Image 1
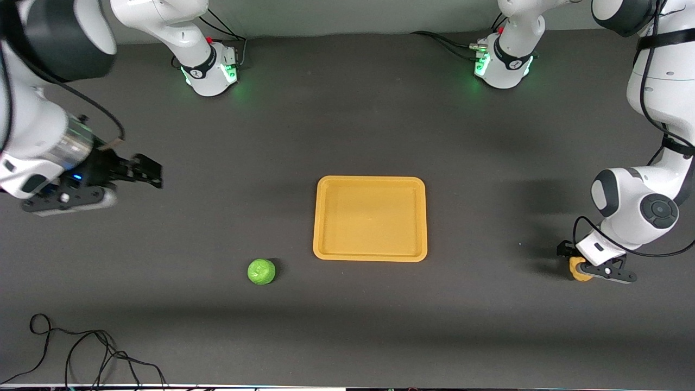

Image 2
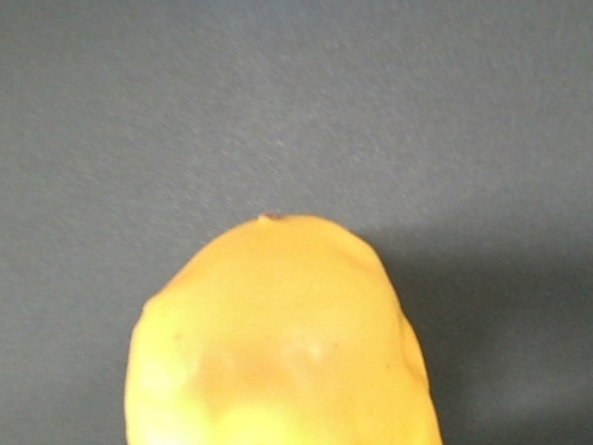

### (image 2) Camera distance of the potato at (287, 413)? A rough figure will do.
4 inches.

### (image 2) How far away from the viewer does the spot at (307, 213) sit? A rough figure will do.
6 inches.

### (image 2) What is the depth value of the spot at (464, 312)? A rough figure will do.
6 inches.

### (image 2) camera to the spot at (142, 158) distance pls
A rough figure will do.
7 inches.

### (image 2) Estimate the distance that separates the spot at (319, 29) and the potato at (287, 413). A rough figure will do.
4 inches.

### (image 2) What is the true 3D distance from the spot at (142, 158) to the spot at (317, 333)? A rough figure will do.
4 inches.

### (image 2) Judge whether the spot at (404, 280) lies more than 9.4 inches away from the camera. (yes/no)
No.

